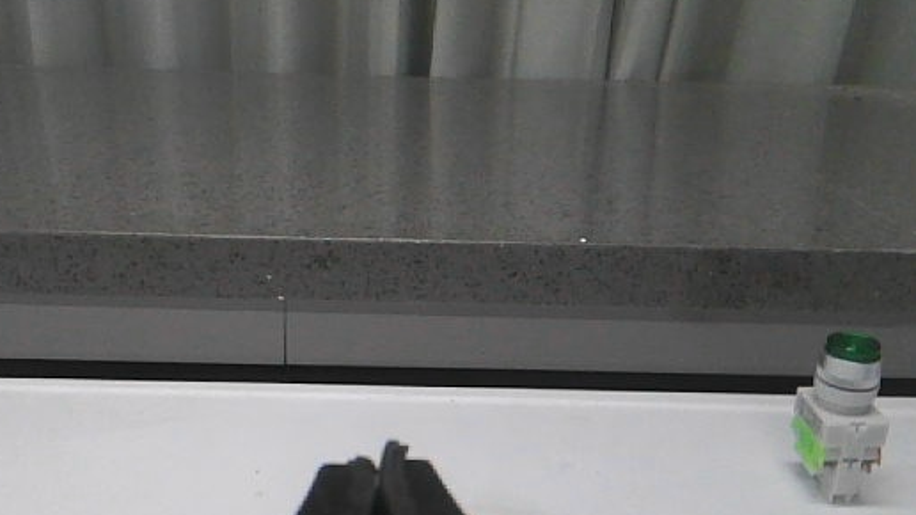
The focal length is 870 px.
the green-capped white push-button switch longest visible dimension: 8.6 centimetres.
the green-capped white push-button switch depth (from camera): 42.1 centimetres.
